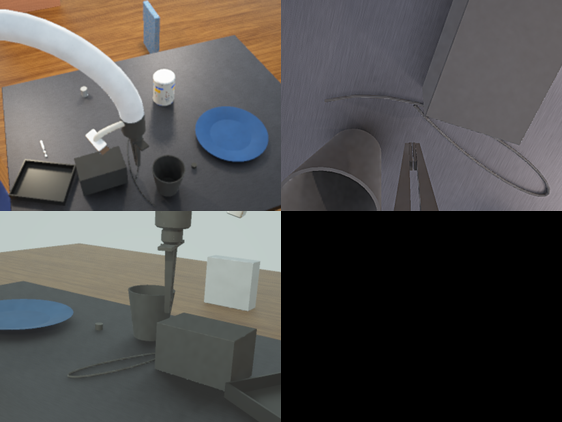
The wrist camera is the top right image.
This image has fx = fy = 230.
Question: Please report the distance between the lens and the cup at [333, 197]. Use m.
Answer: Approx. 0.248 metres.

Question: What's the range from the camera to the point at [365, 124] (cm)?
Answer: Approx. 26.3 centimetres.

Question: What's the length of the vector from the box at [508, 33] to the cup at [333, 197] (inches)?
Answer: Approx. 9.1 inches.

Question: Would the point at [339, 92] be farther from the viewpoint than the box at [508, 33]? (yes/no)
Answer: Yes.

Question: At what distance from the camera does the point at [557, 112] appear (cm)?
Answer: Approx. 26.2 centimetres.

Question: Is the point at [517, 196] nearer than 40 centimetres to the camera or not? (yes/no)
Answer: Yes.

